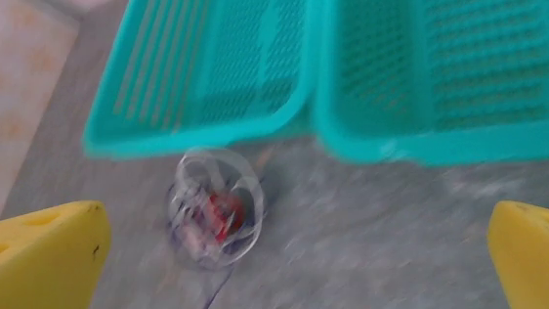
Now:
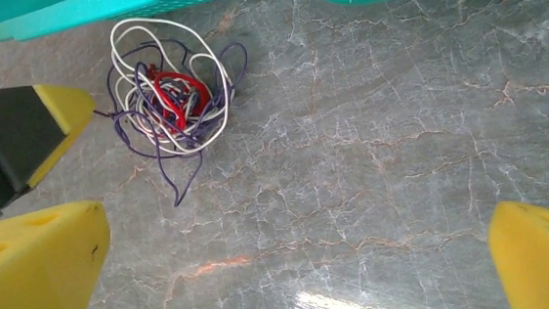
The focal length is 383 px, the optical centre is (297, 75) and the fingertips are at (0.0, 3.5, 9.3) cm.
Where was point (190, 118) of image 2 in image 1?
[227, 236]
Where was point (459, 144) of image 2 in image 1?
[437, 273]
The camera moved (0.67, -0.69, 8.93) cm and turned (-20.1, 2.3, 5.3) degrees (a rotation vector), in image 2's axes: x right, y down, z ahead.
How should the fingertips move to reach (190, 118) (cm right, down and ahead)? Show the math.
Same point in image 1: (227, 236)
Lens distortion: small
With the camera's turn undone = (227, 236) rotated by (20.1, -2.3, -5.3) degrees = (225, 100)
Disparity in x = 225 - 190 = 35 px
Pixels from centre = 225 - 297 = -72 px
Depth = (focal length * move right - pixels from centre * move ahead) / disparity = (383 * 0.67 - (-72) * 8.93) / 35 = (256.61 - (-642.96)) / 35 = 899.57 / 35 = 25.7 cm
Right of the camera = (x - centre x) * depth / focal length = (190 - 297) * 25.7 / 383 = -7.2 cm
Down from the camera = (y - centre y) * depth / focal length = (118 - 75) * 25.7 / 383 = 2.9 cm
Offset = (right, down, depth) - fingertips = (-7.2, 2.9, 25.7) - (0.0, 3.5, 9.3) = (-7.2, -0.6, 16.4) cm
Is that point where the fingertips would close? no
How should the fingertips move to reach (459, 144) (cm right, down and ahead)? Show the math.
Same point in image 1: (437, 273)
Lens distortion: small
With the camera's turn undone = (437, 273) rotated by (20.1, -2.3, -5.3) degrees = (417, 111)
Disparity in x = 417 - 459 = -42 px
Pixels from centre = 417 - 297 = 120 px
Depth = (focal length * move right - pixels from centre * move ahead) / disparity = (383 * 0.67 - 120 * 8.93) / (-42) = (256.61 - 1071.6) / (-42) = -814.99 / (-42) = 19.4 cm
Right of the camera = (x - centre x) * depth / focal length = (459 - 297) * 19.4 / 383 = 8.2 cm
Down from the camera = (y - centre y) * depth / focal length = (144 - 75) * 19.4 / 383 = 3.5 cm
Offset = (right, down, depth) - fingertips = (8.2, 3.5, 19.4) - (0.0, 3.5, 9.3) = (8.2, 0.0, 10.1) cm
Is that point where the fingertips would close? no
